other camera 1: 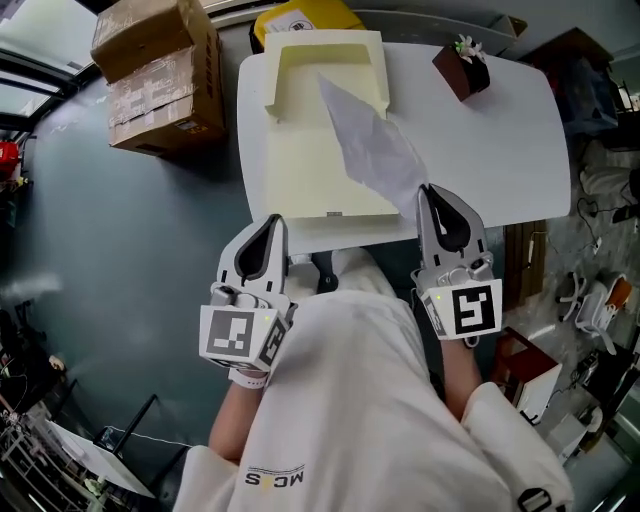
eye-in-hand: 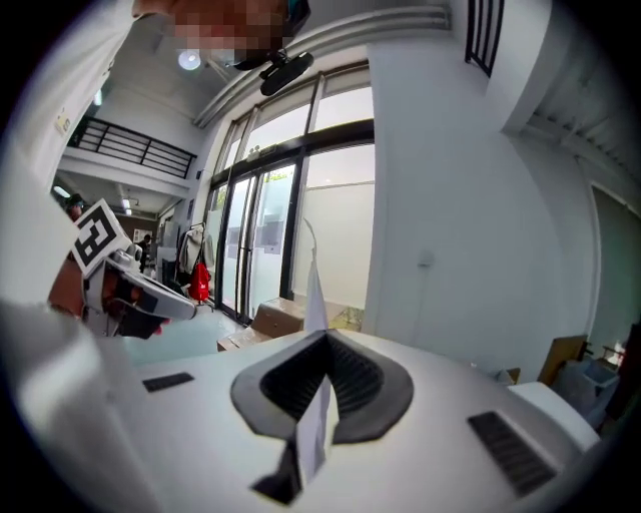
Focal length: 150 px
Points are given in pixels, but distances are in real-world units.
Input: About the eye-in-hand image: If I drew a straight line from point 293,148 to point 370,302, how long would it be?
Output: 2.04 m
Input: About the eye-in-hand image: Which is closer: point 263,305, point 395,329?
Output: point 395,329
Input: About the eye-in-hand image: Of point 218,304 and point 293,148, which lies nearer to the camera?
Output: point 293,148
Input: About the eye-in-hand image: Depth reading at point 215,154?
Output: 2.90 m
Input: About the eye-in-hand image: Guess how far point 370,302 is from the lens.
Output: 1.01 m
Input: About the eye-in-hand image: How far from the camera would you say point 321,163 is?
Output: 1.69 m
